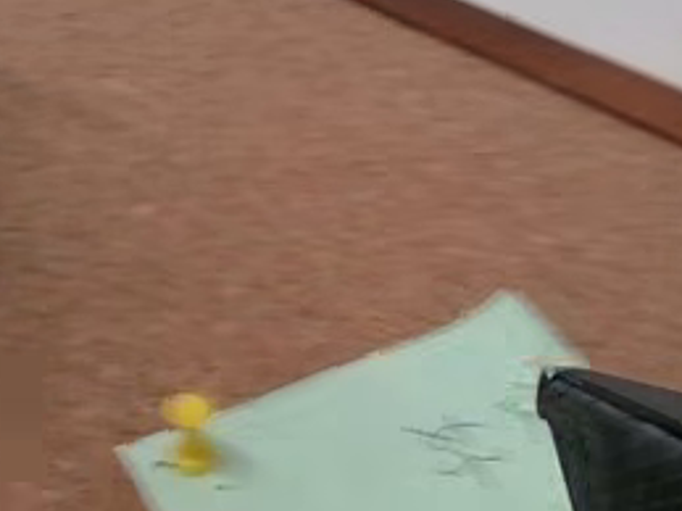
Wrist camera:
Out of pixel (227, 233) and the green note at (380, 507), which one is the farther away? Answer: pixel (227, 233)
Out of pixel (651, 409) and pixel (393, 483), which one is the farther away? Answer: pixel (393, 483)
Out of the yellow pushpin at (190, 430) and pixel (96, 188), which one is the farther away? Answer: pixel (96, 188)
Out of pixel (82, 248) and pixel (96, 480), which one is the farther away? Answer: pixel (82, 248)
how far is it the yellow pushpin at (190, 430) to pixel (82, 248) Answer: approx. 5.7 centimetres
